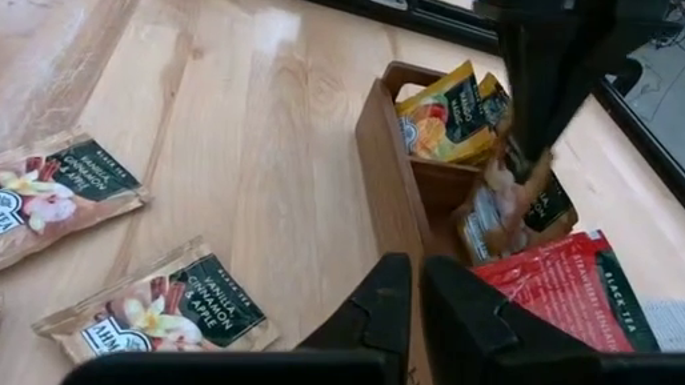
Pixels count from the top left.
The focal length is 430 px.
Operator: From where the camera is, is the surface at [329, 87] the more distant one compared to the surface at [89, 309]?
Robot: yes
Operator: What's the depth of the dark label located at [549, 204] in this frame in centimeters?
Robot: 21.5
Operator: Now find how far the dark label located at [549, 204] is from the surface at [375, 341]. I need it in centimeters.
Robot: 18.5
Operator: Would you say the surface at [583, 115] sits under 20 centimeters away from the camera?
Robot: no
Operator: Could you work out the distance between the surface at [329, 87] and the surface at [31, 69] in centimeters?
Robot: 20.4
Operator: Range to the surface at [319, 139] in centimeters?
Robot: 31.8
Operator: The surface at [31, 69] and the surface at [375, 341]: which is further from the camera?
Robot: surface at [31, 69]
